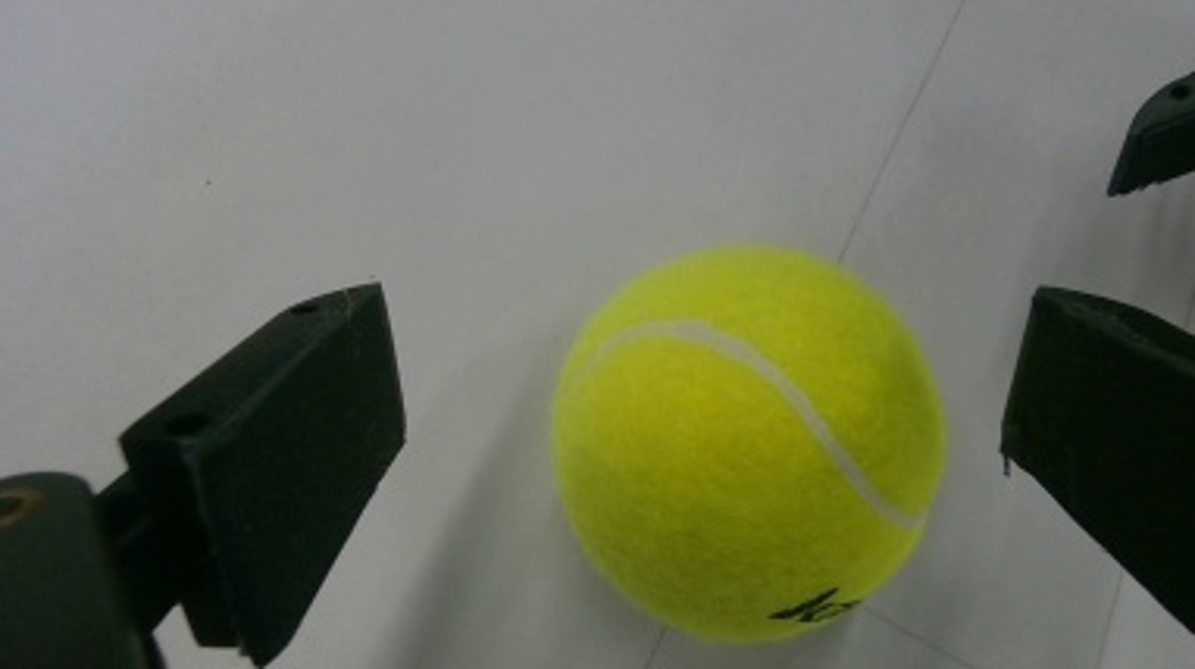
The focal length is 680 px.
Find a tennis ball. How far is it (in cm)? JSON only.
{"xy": [749, 429], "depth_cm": 8.9}
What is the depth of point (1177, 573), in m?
0.066
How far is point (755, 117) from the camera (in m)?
0.183
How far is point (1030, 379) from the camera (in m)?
0.084
